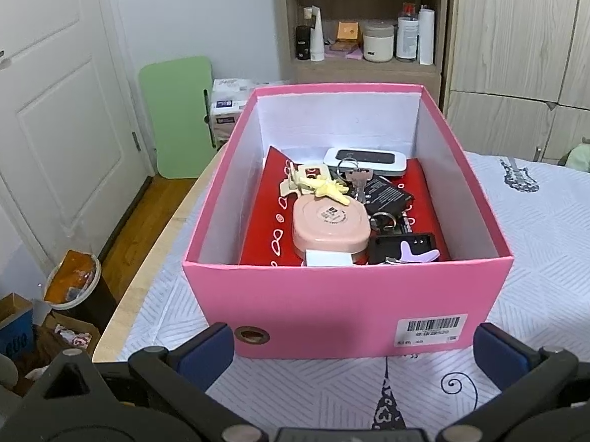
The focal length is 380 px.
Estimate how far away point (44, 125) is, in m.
0.929
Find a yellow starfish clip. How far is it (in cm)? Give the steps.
Location: (323, 187)
Endpoints: (299, 181), (344, 194)
Apparent span = √((344 − 299)² + (194 − 181)²) = 47 px
Physical span ≈ 4.7 cm
Distance = focal length × physical span ÷ apparent span = 380 × 4.7 ÷ 47 = 38.0 cm
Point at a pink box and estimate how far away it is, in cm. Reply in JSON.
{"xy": [345, 310], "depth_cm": 24.0}
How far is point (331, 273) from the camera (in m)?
0.213
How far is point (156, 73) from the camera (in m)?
1.389
